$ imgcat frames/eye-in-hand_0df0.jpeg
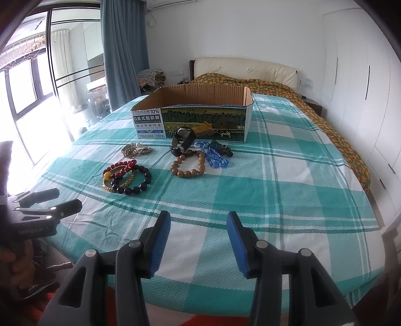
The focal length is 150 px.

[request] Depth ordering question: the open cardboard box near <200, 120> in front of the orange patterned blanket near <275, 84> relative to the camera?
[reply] yes
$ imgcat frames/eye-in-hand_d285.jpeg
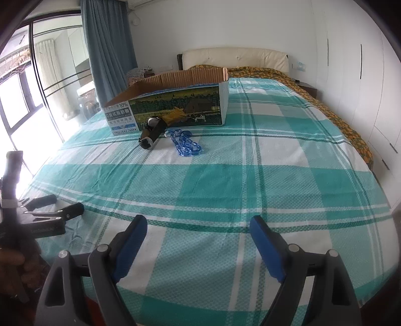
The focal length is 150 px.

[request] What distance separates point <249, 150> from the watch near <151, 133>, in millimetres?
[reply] 165 mm
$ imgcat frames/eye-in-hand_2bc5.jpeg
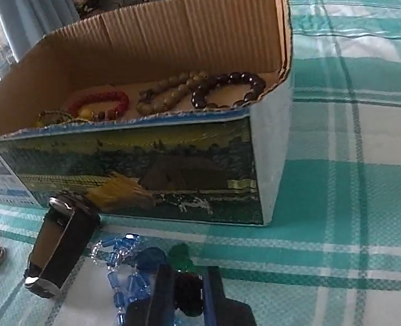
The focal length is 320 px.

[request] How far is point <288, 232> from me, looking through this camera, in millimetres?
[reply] 185 mm
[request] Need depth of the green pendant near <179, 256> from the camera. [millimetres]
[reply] 186 mm
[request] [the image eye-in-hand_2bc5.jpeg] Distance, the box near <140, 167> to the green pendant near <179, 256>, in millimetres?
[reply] 58 mm
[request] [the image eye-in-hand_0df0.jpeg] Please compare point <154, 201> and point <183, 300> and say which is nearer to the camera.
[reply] point <183, 300>
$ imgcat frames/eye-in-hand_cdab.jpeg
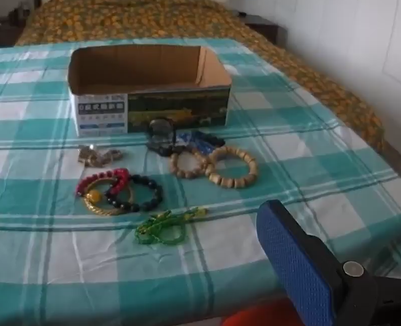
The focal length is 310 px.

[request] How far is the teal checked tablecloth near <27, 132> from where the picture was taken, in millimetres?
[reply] 481 mm
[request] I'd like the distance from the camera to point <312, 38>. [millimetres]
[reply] 2556 mm
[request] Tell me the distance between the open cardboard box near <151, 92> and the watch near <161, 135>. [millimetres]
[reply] 78 mm
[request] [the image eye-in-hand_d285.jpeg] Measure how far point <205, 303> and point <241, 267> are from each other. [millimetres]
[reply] 44 mm
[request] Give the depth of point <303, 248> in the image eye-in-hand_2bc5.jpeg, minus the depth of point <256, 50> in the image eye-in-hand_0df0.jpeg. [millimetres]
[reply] -1527 mm
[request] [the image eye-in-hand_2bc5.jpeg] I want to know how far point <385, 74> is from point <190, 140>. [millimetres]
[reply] 257 mm
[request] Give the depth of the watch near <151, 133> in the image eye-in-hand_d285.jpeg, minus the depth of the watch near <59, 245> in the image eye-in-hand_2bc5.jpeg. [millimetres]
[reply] 74 mm
